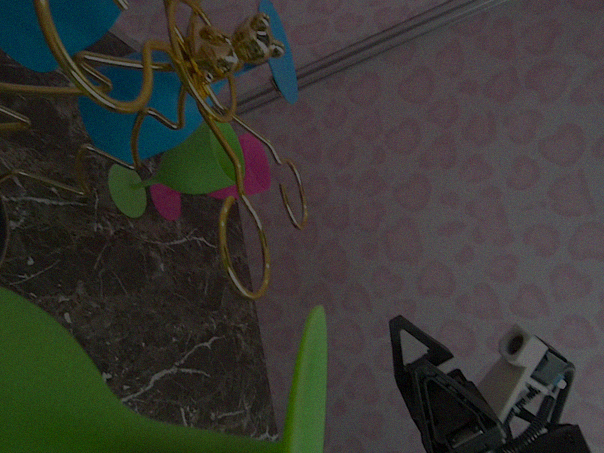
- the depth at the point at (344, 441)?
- Around 0.899 m.
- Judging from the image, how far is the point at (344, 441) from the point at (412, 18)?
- Roughly 0.808 m in a straight line.
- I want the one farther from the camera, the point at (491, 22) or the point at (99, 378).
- I think the point at (491, 22).
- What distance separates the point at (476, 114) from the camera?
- Approximately 0.889 m.
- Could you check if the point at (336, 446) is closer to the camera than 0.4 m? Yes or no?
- No
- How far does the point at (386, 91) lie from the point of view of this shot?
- Its depth is about 0.950 m.
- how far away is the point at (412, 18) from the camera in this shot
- It's roughly 0.914 m from the lens.
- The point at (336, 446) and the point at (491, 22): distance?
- Best guess: 0.841 m.
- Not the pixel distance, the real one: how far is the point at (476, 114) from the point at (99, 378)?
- 0.893 m or so.
